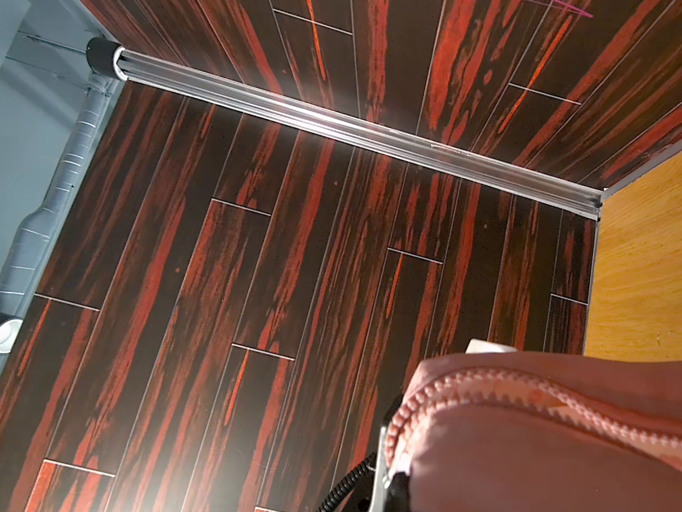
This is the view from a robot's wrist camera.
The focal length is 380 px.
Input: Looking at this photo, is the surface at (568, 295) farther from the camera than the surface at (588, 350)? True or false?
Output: true
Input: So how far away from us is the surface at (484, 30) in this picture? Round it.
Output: Roughly 45 centimeters.
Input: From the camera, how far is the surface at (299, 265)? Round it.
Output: Approximately 73 centimeters.
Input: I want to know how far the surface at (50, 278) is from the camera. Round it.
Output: 76 centimeters or so.
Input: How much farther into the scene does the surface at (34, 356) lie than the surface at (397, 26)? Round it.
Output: About 23 centimeters.
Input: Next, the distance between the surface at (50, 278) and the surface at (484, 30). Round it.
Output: Around 79 centimeters.
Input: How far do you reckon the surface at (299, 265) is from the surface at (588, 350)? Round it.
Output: Approximately 54 centimeters.
